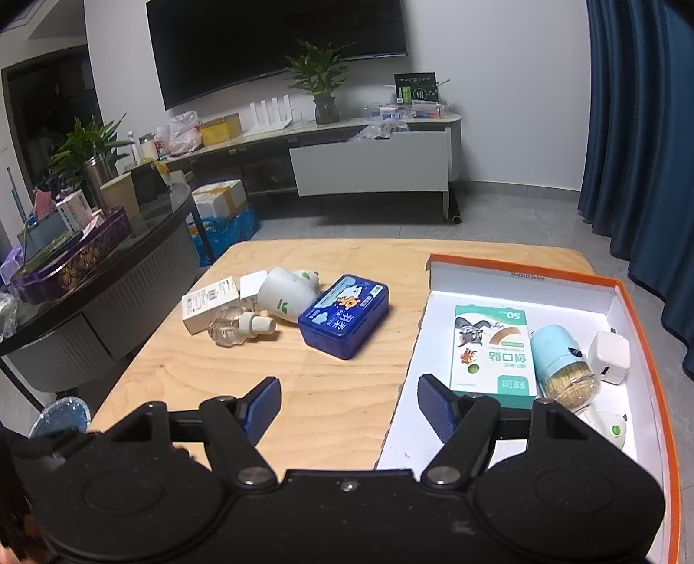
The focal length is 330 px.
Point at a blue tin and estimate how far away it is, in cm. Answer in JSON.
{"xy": [336, 326], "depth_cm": 29.2}
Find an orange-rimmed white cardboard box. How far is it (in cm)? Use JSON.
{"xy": [589, 304], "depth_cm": 28.7}
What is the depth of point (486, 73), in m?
1.100
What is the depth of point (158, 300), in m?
0.613
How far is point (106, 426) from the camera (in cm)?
25.7
